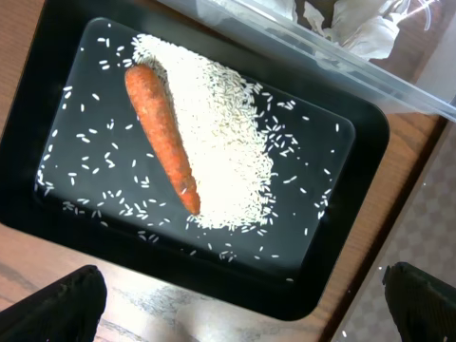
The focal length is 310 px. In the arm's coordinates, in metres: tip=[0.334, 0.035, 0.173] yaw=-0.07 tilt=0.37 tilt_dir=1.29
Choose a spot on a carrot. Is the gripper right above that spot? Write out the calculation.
Carrot: at (143, 85)
Where the gripper would land: (225, 191)
Gap right in the image ≈ -0.063 m
Gap up in the image ≈ 0.087 m
Image right, in the arm's axes = (cos(yaw), sin(yaw)) = (cos(-0.07), sin(-0.07)) = (0.998, -0.070)
Image up, in the arm's axes = (-sin(yaw), cos(yaw)) = (0.070, 0.998)
Move = gap right · image right + gap up · image up = -0.063 · (0.998, -0.070) + 0.087 · (0.070, 0.998) = (-0.057, 0.091) m
New position = tip + move = (0.334, 0.035) + (-0.057, 0.091) = (0.277, 0.126) m
Length of the move = √((-0.057)² + 0.091²) = 0.107 m
Lined up (within 0.02 m)? 0.107 ≥ 0.02, so no
